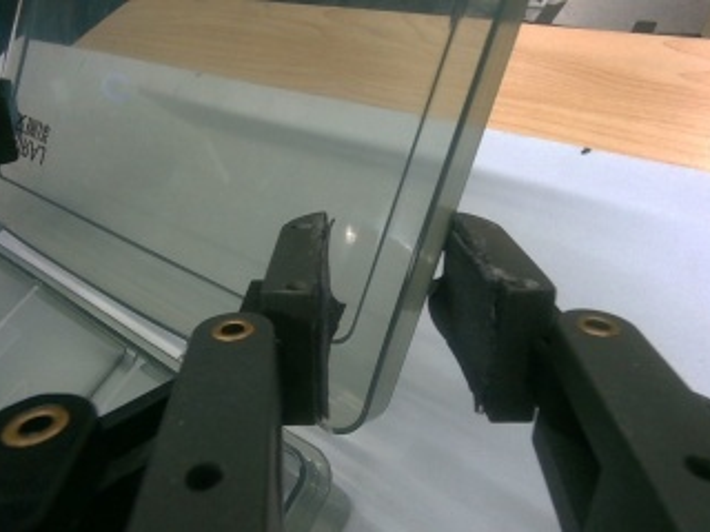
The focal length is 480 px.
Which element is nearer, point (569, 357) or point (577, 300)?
point (569, 357)

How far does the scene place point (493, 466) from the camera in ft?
0.388

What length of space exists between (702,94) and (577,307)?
0.415ft

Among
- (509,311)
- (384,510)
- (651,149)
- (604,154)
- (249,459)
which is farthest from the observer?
(651,149)

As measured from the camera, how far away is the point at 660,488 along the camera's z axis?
46mm

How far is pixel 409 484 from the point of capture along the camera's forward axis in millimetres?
121

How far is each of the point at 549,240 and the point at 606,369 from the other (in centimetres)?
9.2

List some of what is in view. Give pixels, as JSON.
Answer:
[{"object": "lid", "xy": [249, 142]}]

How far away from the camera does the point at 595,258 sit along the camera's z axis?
142mm

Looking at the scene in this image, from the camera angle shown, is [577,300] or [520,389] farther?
[577,300]

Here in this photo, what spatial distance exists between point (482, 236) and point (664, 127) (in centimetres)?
14.5

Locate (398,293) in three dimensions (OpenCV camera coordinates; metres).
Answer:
(0.009, 0.006, 0.098)

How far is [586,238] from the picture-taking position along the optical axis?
0.479 ft

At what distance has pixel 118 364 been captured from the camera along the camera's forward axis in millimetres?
161

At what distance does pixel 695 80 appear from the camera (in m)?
0.198

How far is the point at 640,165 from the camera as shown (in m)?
0.156

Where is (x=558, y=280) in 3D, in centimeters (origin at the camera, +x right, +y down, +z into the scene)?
(5.9, 0.4, 14.1)

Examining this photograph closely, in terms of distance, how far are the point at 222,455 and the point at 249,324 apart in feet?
0.082
